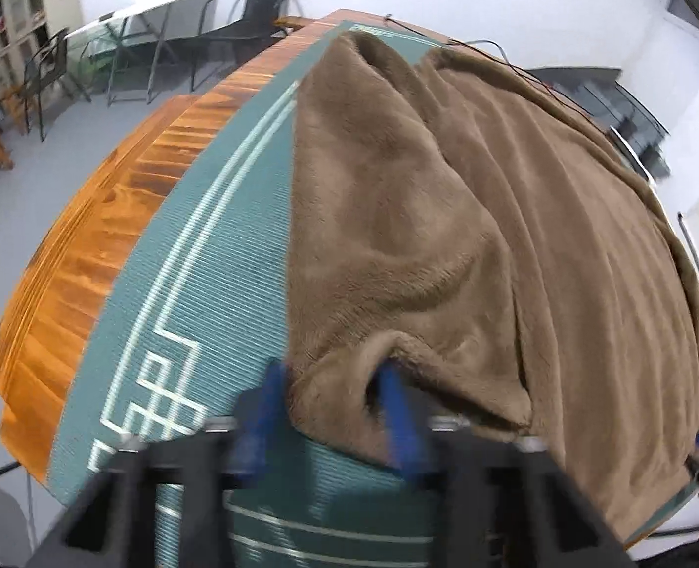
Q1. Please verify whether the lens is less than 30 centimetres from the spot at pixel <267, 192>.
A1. yes

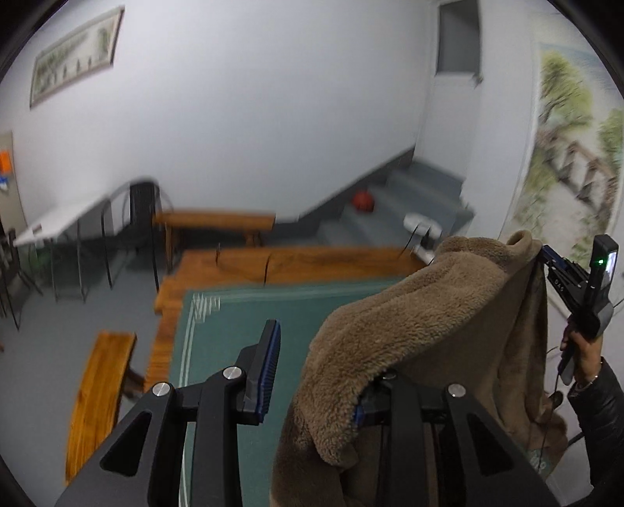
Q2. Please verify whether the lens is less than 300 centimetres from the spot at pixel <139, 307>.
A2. yes

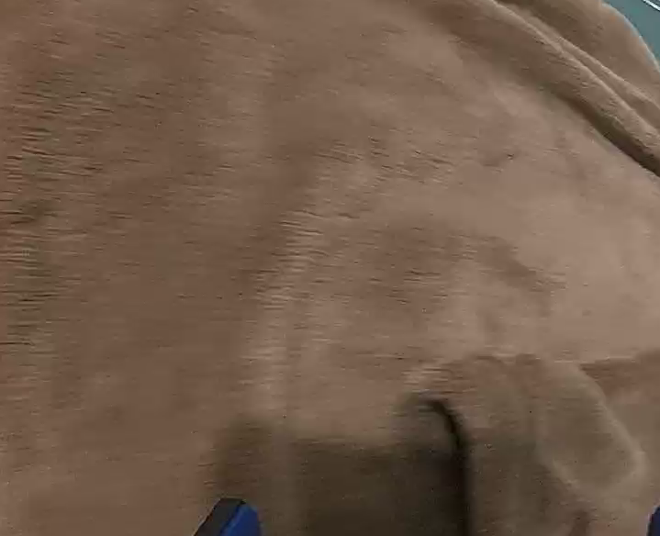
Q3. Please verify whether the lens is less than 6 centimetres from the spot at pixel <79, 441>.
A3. no

